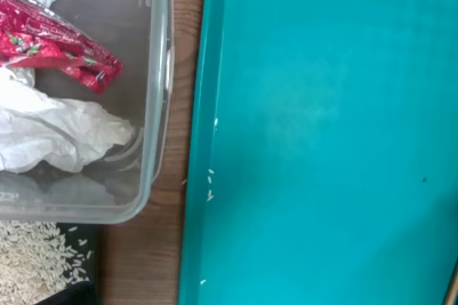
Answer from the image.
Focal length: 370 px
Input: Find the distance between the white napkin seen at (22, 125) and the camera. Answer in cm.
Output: 24.4 cm
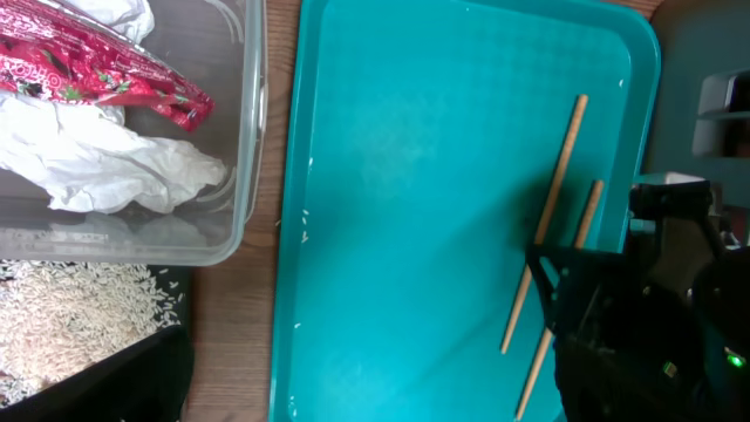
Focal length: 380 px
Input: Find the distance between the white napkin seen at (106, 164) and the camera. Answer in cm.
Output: 24.3 cm
